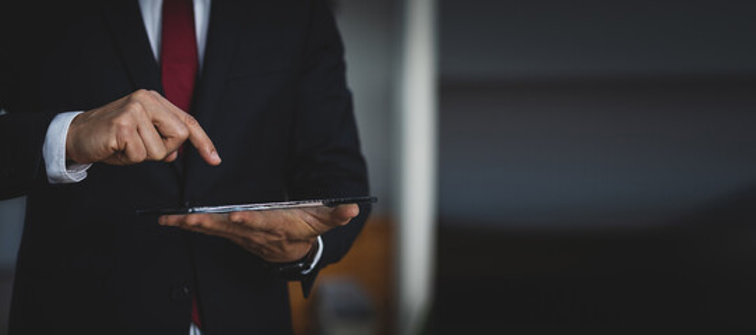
how long the tablet in real life
Use centimeters.
23.4
How far from the camera would you say the tablet is in centimeters?
84.5
camera to the white shirt cuff seen at (59, 152) distance pls
Use centimeters.
89.7
